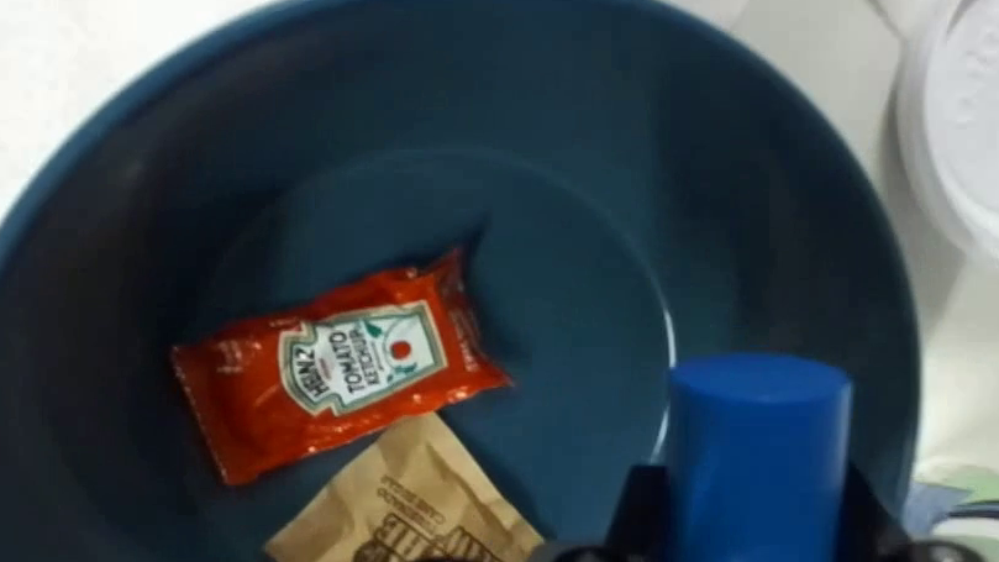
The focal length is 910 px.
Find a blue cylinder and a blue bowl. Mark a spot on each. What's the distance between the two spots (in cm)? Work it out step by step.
Blue cylinder: pixel (760, 482), depth ≈ 14.7 cm
Blue bowl: pixel (472, 63), depth ≈ 17.3 cm
Gap in the image plane ≈ 9.2 cm
Depth gap = 17.3 - 14.7 = 2.6 cm
Total distance = sqrt(gap in the image plane^2 + depth gap^2) = sqrt(9.2^2 + 2.6^2) = 9.6 cm
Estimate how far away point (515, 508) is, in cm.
22.9
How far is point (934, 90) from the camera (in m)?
0.22
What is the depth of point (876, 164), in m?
0.23
